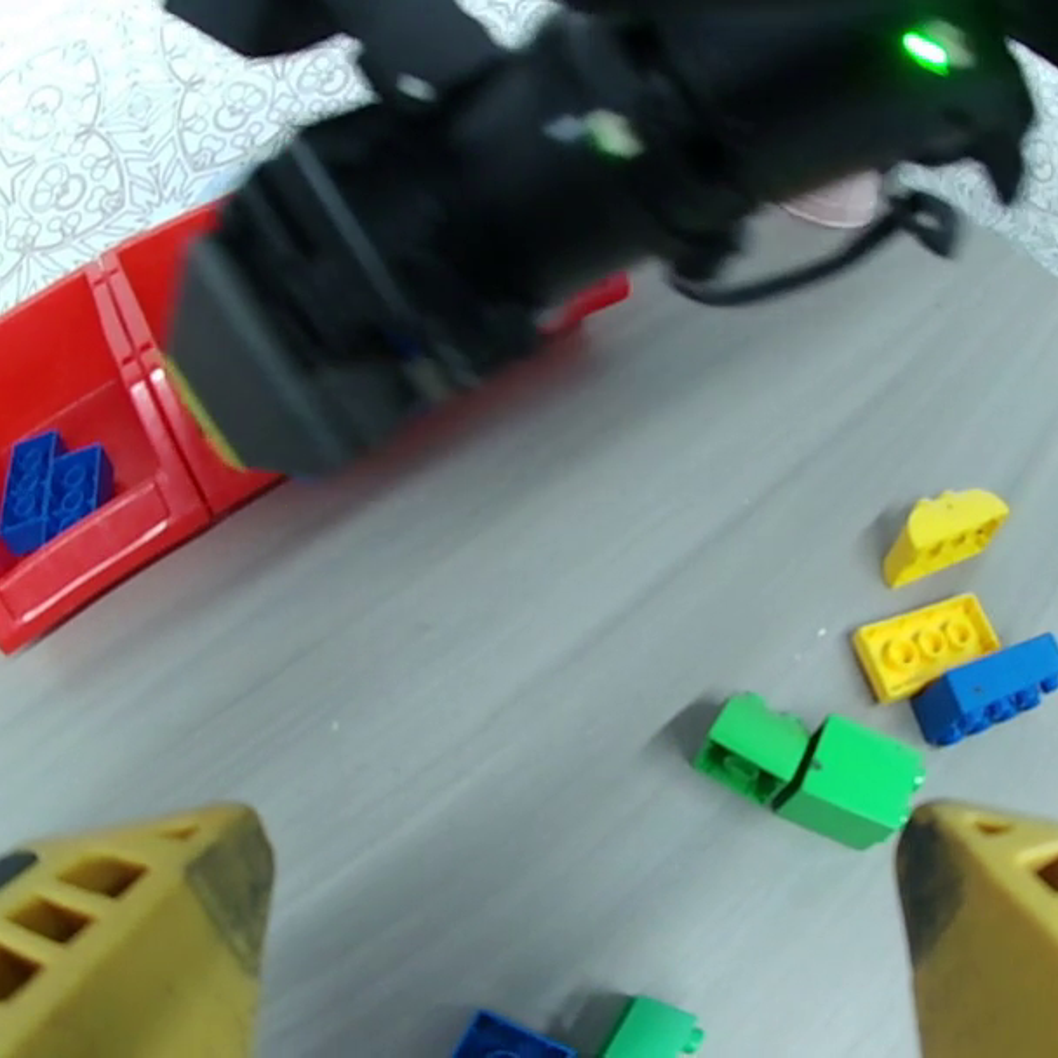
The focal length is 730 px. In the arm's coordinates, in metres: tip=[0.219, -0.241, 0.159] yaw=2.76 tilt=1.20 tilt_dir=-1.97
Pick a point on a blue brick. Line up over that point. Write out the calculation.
Blue brick: pixel (495, 1031)
Going straight down, the gripper lands at: (554, 960)
Error right in the picture: about -0.017 m
Error up in the picture: about -0.026 m
Picture right, in the arm's axes = (cos(yaw), sin(yaw)) = (cos(2.76), sin(2.76)) = (-0.928, 0.372)
Picture up, in the arm's axes = (-sin(yaw), cos(yaw)) = (-0.372, -0.928)
Move = error right * picture right + error up * picture up = -0.017 * (-0.928, 0.372) + (-0.026) * (-0.372, -0.928) = (0.025, 0.018) m
Goal = tip + move = (0.219, -0.241) + (0.025, 0.018) = (0.244, -0.223) m
Distance to move = sqrt(0.025^2 + 0.018^2) = 0.031 m
Lined up before moving (within 0.02 m)? 0.031 >= 0.02, so no
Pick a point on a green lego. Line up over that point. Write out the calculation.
Green lego: pixel (756, 747)
Going straight down, the gripper lands at: (554, 960)
Error right in the picture: about 0.066 m
Error up in the picture: about 0.067 m
Picture right, in the arm's axes = (cos(yaw), sin(yaw)) = (cos(2.76), sin(2.76)) = (-0.928, 0.372)
Picture up, in the arm's axes = (-sin(yaw), cos(yaw)) = (-0.372, -0.928)
Move = error right * picture right + error up * picture up = 0.066 * (-0.928, 0.372) + 0.067 * (-0.372, -0.928) = (-0.086, -0.038) m
Goal = tip + move = (0.219, -0.241) + (-0.086, -0.038) = (0.133, -0.279) m
Distance to move = sqrt((-0.086)^2 + (-0.038)^2) = 0.094 m
Lined up before moving (within 0.02 m)? 0.094 >= 0.02, so no
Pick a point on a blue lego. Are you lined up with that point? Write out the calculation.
Blue lego: pixel (1003, 684)
Going straight down, the gripper lands at: (554, 960)
Error right in the picture: about 0.171 m
Error up in the picture: about 0.083 m
Picture right, in the arm's axes = (cos(yaw), sin(yaw)) = (cos(2.76), sin(2.76)) = (-0.928, 0.372)
Picture up, in the arm's axes = (-sin(yaw), cos(yaw)) = (-0.372, -0.928)
Move = error right * picture right + error up * picture up = 0.171 * (-0.928, 0.372) + 0.083 * (-0.372, -0.928) = (-0.190, -0.013) m
Goal = tip + move = (0.219, -0.241) + (-0.190, -0.013) = (0.029, -0.254) m
Distance to move = sqrt((-0.190)^2 + (-0.013)^2) = 0.190 m
Lined up (within 0.02 m)? 0.190 >= 0.02, so no
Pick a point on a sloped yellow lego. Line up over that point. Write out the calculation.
Sloped yellow lego: pixel (954, 526)
Going straight down, the gripper lands at: (554, 960)
Error right in the picture: about 0.172 m
Error up in the picture: about 0.160 m
Picture right, in the arm's axes = (cos(yaw), sin(yaw)) = (cos(2.76), sin(2.76)) = (-0.928, 0.372)
Picture up, in the arm's axes = (-sin(yaw), cos(yaw)) = (-0.372, -0.928)
Move = error right * picture right + error up * picture up = 0.172 * (-0.928, 0.372) + 0.160 * (-0.372, -0.928) = (-0.219, -0.084) m
Goal = tip + move = (0.219, -0.241) + (-0.219, -0.084) = (0.000, -0.325) m
Distance to move = sqrt((-0.219)^2 + (-0.084)^2) = 0.235 m
Lined up before moving (within 0.02 m)? 0.235 >= 0.02, so no
